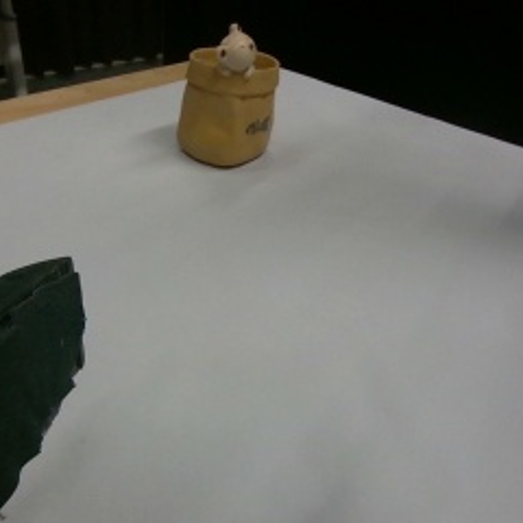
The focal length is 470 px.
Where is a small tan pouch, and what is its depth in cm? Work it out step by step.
Pixel: (229, 103)
Endpoints: (218, 166), (234, 74)
Size in the image = sqrt((234 - 218)^2 + (166 - 74)^2) = 93 px
Physical size ≈ 7.3 cm
Distance from the camera = focal length * physical size / size in the image = 470 * 7.3 / 93 = 36.9 cm
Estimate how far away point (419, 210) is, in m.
0.382
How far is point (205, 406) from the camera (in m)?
0.209
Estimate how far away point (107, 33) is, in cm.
259.2
